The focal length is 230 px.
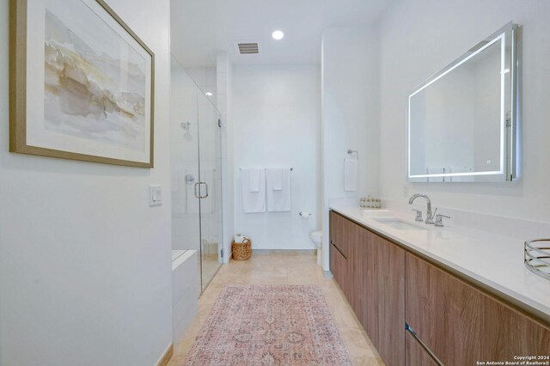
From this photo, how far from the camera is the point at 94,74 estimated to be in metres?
0.82

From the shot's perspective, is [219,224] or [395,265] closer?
[395,265]

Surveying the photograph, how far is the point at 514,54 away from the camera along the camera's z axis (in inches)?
40.9

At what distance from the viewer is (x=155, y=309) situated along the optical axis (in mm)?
1209

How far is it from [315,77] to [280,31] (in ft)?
3.06

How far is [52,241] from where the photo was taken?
68 cm

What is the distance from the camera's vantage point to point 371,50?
2506mm

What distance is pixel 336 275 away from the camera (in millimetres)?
2209

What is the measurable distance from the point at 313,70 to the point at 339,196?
1.93 metres

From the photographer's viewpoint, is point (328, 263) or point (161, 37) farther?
point (328, 263)

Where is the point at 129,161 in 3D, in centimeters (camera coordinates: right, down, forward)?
(-64, -10, 100)

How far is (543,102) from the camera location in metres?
0.94

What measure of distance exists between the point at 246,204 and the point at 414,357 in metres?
2.55

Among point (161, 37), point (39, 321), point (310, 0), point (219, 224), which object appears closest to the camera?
point (39, 321)

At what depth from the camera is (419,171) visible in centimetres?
174

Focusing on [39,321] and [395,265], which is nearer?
[39,321]

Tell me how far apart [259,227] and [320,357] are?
2.07m

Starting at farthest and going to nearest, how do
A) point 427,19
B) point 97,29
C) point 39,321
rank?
1. point 427,19
2. point 97,29
3. point 39,321

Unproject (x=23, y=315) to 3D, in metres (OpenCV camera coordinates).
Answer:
(-0.68, 0.36, 0.61)

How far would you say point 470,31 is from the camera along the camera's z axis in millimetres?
1304

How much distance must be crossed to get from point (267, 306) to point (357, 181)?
60.9 inches

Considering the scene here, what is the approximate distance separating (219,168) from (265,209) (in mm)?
871

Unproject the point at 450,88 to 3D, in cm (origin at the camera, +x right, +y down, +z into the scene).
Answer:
(113, -60, 146)
